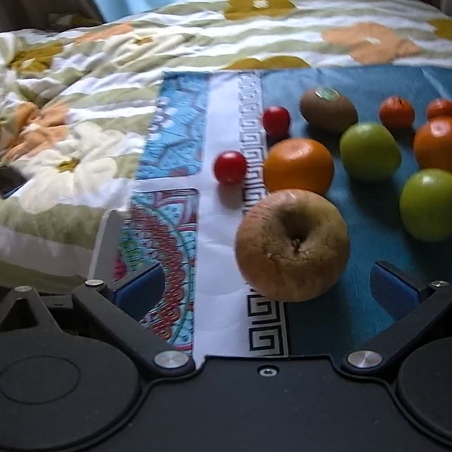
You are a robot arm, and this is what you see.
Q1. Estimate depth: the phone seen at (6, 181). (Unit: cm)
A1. 59.0 cm.

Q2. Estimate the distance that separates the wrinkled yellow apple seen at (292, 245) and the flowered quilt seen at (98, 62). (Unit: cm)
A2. 99.6 cm.

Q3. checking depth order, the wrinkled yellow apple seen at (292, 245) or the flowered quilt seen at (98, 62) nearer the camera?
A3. The wrinkled yellow apple.

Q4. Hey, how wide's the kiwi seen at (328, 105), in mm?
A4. 60 mm.

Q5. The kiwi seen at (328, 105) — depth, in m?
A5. 0.309 m.

